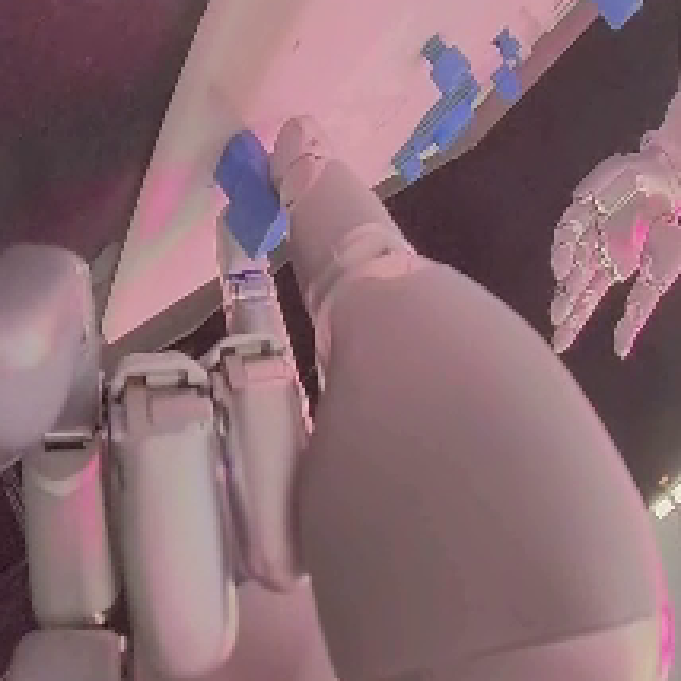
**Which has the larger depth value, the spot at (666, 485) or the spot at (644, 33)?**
the spot at (666, 485)

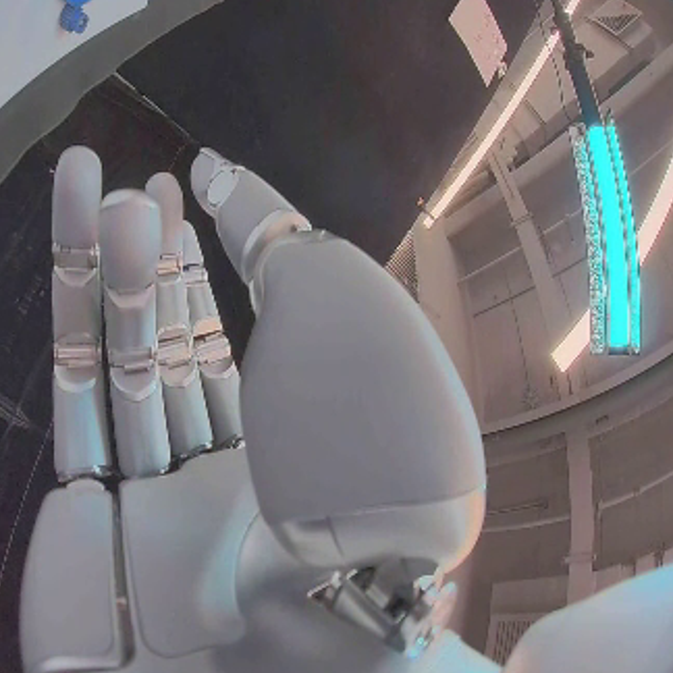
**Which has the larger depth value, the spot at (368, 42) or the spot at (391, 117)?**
the spot at (391, 117)

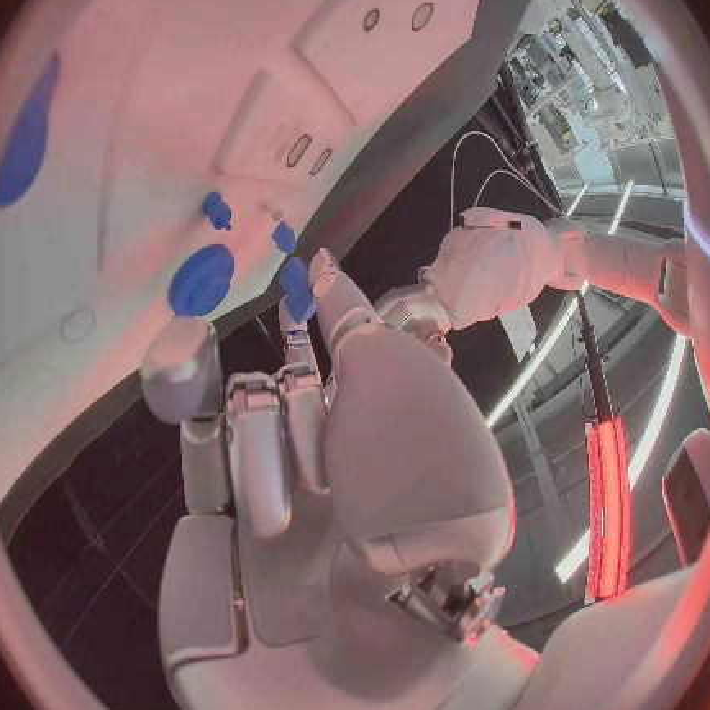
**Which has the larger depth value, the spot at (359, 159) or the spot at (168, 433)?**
the spot at (168, 433)

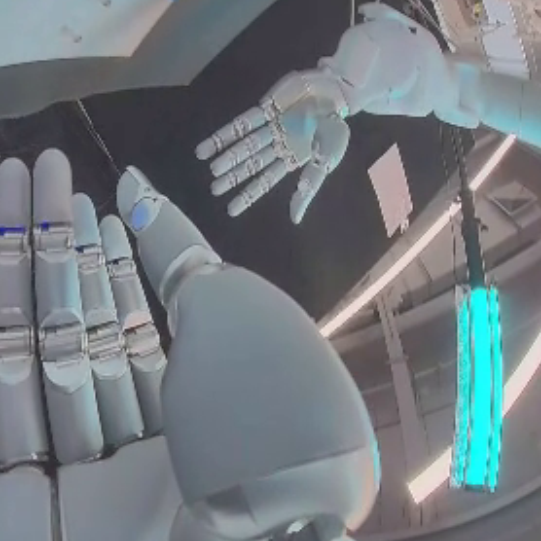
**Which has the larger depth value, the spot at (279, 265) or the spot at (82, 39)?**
the spot at (279, 265)

